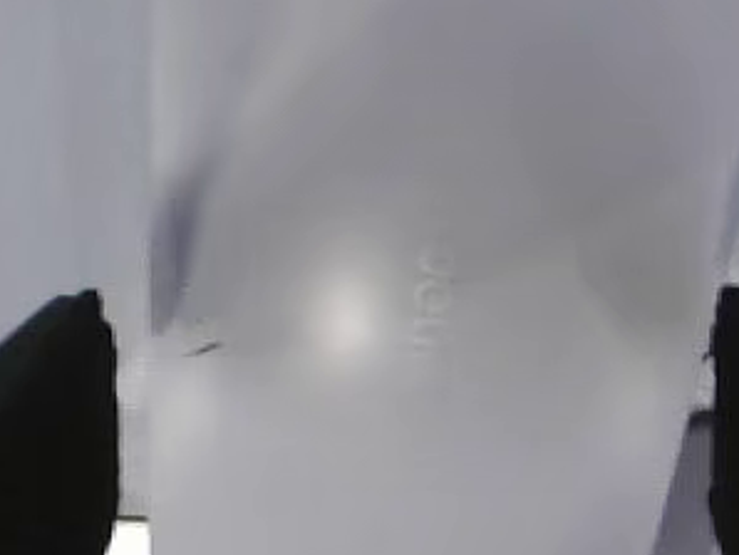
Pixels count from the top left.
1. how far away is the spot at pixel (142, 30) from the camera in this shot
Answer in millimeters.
roughly 154 millimeters
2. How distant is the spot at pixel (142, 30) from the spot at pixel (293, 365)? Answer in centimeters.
roughly 4.8 centimeters
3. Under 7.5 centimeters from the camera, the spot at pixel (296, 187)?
no
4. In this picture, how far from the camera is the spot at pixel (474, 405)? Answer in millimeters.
roughly 143 millimeters
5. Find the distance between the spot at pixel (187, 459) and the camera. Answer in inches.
roughly 5.8 inches
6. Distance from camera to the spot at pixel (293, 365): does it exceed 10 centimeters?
yes
